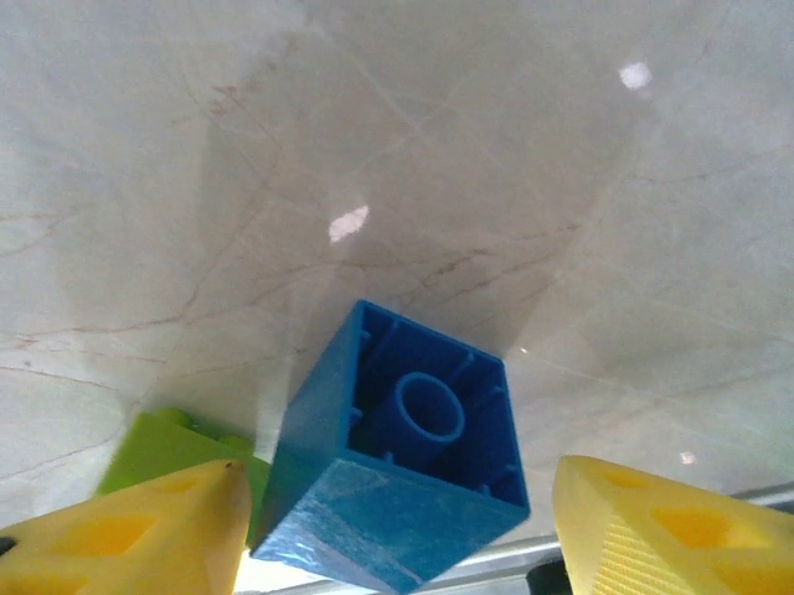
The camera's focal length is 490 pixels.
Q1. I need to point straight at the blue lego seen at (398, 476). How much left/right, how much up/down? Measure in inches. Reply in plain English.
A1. Needs 0.0 inches to the left and 0.8 inches up to point at the blue lego seen at (398, 476).

